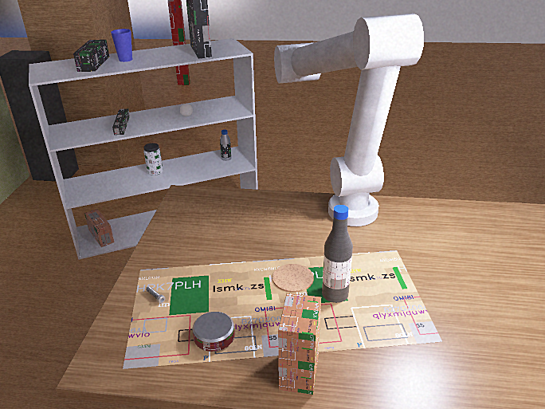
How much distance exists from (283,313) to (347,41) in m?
0.62

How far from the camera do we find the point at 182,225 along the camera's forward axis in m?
1.40

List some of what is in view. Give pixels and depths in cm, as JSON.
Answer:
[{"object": "can", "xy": [213, 331], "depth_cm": 102.5}, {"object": "bottle", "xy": [337, 258], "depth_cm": 107.1}, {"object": "box", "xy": [299, 343], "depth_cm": 87.0}, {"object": "coaster", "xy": [293, 277], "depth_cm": 120.4}]

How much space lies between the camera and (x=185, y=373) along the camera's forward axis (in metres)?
0.98

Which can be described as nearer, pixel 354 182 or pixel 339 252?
pixel 339 252

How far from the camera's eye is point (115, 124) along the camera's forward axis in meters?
2.11

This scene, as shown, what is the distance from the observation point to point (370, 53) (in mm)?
1024

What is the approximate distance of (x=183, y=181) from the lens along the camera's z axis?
2321 mm

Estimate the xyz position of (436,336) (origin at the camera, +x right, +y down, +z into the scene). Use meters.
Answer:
(0.336, 0.270, 1.054)

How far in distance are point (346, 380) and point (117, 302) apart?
535 mm

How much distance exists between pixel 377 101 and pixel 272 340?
1.857ft

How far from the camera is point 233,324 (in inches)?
41.18

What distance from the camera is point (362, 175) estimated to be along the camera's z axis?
1314mm

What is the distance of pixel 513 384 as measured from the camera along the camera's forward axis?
954mm

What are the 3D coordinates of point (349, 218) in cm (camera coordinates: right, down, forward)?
(20.5, 3.8, 136.7)

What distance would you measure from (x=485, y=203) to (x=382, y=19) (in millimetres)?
690

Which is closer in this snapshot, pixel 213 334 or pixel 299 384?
pixel 299 384

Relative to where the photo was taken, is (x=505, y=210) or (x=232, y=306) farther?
(x=505, y=210)
